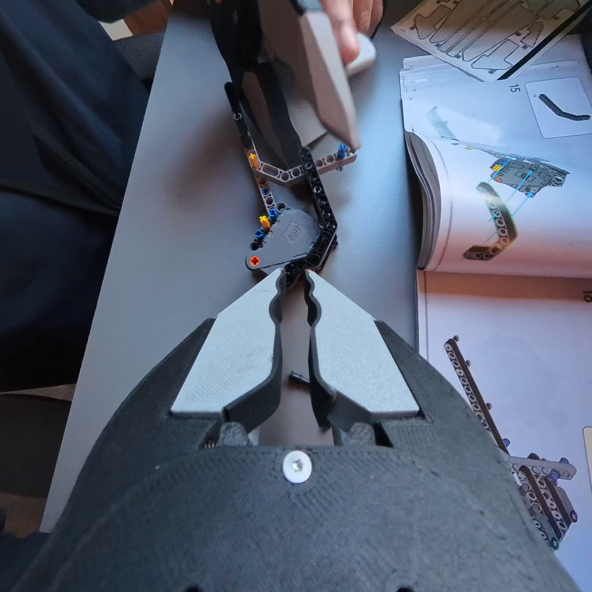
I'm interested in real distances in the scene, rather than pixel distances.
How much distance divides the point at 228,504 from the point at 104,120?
0.340m

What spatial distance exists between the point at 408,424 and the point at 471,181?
0.453 ft

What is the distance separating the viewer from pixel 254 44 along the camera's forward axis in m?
0.167

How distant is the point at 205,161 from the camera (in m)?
0.222

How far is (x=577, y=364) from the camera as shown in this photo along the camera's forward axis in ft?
0.469

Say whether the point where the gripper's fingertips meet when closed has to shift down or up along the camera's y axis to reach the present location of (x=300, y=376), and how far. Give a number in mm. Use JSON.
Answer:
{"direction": "down", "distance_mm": 68}

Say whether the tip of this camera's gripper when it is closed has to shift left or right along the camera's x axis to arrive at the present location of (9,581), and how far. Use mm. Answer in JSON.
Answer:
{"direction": "left", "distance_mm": 179}

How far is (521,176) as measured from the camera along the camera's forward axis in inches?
5.36

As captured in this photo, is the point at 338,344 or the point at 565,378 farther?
the point at 565,378

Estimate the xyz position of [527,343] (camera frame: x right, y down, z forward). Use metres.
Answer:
(0.139, 0.028, 0.149)

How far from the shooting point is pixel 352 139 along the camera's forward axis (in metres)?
0.137

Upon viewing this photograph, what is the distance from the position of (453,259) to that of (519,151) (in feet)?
0.319

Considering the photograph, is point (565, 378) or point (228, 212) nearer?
point (565, 378)

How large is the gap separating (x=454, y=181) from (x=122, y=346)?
253mm

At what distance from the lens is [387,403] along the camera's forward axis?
66mm

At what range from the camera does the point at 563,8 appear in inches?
7.61

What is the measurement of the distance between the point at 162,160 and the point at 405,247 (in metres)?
0.228

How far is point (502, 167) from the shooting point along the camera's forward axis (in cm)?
14.1

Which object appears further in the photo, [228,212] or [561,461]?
[228,212]

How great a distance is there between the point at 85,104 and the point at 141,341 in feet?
0.742

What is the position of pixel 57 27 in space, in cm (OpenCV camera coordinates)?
(-20.4, -23.0, 21.3)

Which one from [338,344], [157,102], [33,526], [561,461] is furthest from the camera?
[33,526]

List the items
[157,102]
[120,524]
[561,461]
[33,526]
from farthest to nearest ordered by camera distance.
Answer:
[33,526], [157,102], [561,461], [120,524]

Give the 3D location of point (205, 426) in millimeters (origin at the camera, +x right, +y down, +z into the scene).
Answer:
(-22, 32, 60)

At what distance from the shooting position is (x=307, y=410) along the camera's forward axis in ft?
0.537

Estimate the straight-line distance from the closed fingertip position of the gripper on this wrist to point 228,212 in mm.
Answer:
95

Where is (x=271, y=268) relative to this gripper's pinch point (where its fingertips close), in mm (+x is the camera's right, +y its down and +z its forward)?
(-16, -4, 10)
